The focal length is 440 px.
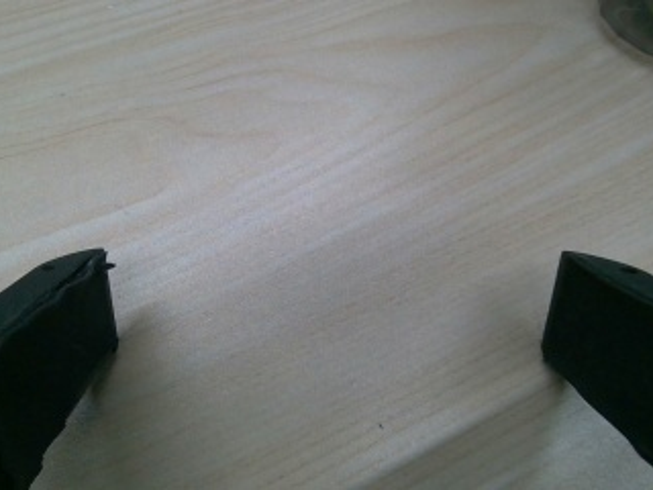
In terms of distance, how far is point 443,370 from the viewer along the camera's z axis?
0.10m

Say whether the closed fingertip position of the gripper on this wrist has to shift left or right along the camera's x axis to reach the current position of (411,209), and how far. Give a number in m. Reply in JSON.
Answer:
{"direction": "right", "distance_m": 0.021}

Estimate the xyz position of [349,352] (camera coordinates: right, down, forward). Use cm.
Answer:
(0.5, 2.3, 9.8)

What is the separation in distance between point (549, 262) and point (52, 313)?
0.350 feet

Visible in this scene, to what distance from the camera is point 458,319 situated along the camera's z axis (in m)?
0.10

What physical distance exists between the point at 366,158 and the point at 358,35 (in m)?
0.05

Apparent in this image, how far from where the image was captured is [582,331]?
8.0 centimetres

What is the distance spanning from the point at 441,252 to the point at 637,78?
89mm

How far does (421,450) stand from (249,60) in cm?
11.4

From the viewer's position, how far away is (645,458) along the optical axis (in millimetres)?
71

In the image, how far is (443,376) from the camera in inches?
3.82

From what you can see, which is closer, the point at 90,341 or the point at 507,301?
the point at 90,341

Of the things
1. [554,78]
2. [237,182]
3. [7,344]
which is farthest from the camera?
[554,78]

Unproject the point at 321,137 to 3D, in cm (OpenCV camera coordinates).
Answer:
(-0.2, -3.0, 12.2)

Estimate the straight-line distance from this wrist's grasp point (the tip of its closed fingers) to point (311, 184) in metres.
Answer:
0.02

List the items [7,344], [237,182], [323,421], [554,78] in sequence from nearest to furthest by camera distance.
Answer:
[7,344] → [323,421] → [237,182] → [554,78]

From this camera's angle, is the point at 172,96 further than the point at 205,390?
Yes

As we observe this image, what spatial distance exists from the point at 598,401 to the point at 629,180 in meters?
0.07

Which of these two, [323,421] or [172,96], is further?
[172,96]

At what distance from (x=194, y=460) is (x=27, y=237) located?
0.221 ft

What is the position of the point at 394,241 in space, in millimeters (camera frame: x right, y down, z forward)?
(16, -1, 110)

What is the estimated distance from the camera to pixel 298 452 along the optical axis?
0.09 meters

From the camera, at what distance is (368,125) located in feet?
0.41

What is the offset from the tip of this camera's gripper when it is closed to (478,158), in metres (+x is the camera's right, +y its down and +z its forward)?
(0.040, -0.030, 0.010)

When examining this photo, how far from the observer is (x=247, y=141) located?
0.12 metres

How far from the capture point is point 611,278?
0.246 ft

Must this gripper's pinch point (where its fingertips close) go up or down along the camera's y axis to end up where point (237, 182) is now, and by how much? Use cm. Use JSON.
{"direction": "up", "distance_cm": 2.3}
